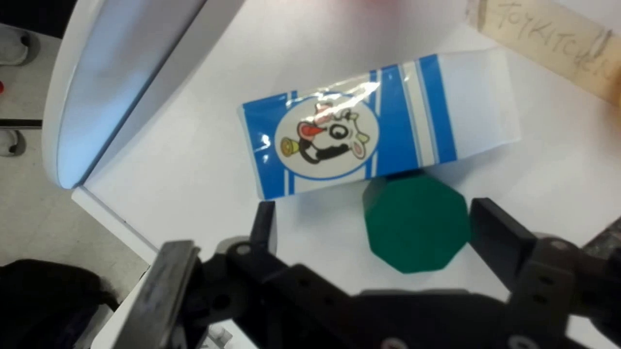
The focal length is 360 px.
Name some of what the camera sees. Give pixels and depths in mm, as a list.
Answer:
- blue-and-white milk carton [402, 120]: 128 mm
- green block [417, 223]: 135 mm
- tape label [548, 39]: 154 mm

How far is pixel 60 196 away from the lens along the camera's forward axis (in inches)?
44.78

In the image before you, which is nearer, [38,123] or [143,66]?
[143,66]

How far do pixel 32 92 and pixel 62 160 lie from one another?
1.23 meters

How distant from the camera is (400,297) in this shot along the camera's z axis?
0.10 meters

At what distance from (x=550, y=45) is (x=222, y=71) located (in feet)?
0.49

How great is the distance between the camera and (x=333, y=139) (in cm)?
13.2

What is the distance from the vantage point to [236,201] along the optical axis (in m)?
0.19

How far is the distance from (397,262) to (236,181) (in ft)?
0.30

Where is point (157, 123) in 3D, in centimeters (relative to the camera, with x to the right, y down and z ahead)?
(-8.1, -2.8, 18.9)

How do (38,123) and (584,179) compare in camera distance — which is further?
(38,123)

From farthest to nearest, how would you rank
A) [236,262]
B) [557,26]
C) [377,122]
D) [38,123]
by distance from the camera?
[38,123] → [557,26] → [377,122] → [236,262]

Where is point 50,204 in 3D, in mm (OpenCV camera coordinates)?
(-836, 92, 1145)

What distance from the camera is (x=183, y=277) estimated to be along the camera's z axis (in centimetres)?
10.0

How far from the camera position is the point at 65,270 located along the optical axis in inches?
44.93

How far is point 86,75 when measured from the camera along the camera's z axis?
147mm

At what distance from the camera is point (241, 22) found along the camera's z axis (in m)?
0.17

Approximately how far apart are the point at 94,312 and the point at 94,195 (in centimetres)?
115.5
